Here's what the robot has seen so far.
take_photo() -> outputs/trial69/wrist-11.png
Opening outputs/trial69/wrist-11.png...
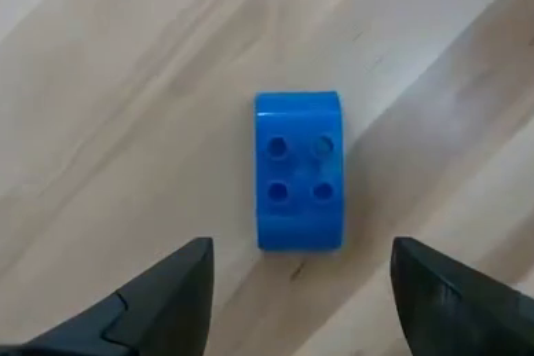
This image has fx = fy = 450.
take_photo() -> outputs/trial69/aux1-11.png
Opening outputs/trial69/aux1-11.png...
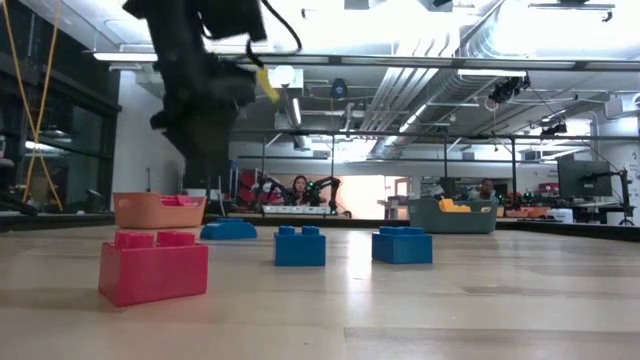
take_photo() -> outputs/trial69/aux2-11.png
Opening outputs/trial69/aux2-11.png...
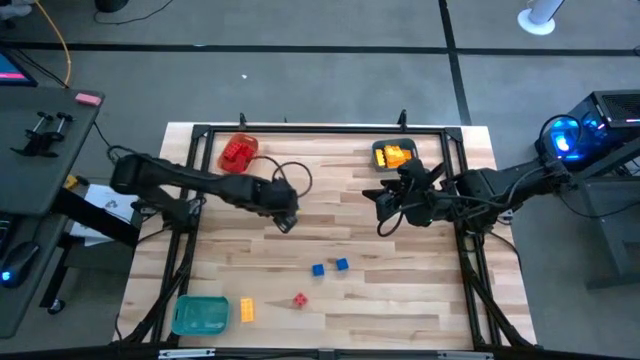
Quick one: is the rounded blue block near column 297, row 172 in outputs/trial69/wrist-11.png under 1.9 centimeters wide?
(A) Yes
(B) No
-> B
